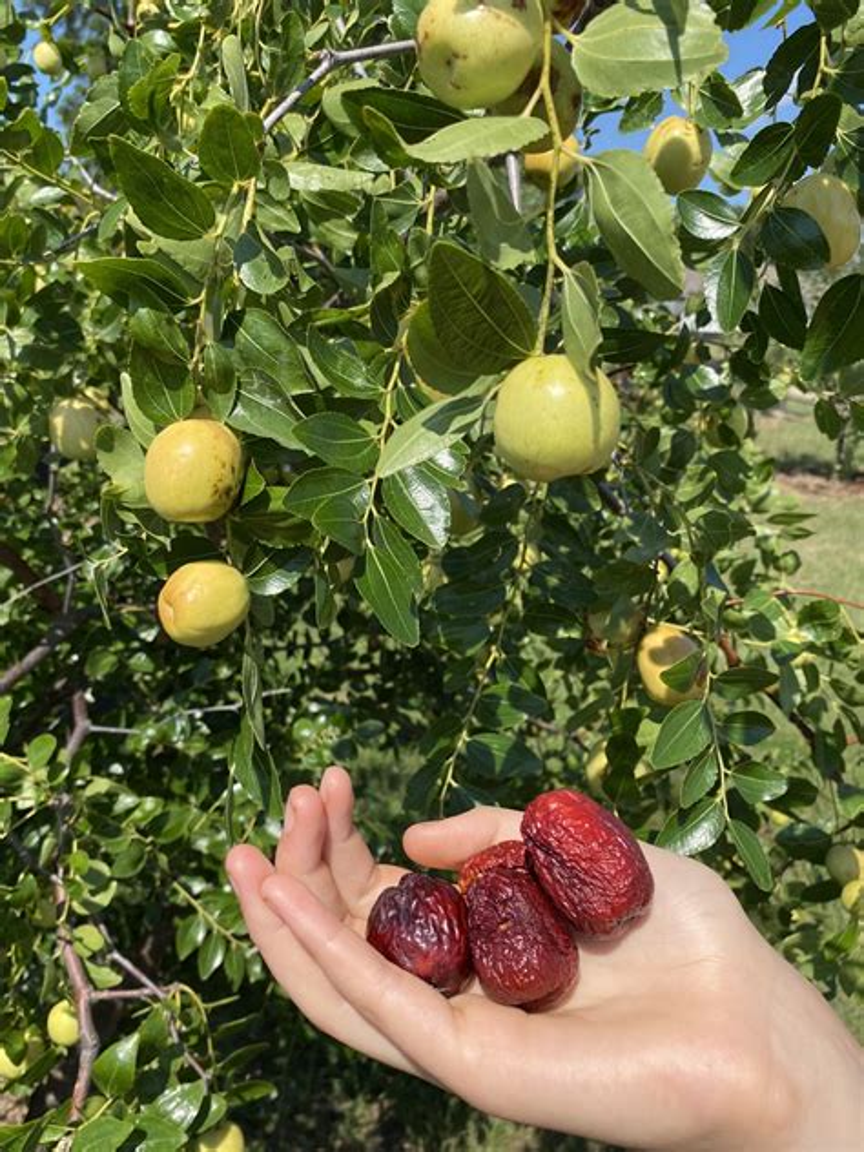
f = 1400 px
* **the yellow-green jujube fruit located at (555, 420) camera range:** 423 millimeters
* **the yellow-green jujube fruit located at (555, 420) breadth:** 38 millimeters
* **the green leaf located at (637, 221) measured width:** 22 millimeters
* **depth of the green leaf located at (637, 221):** 404 millimeters
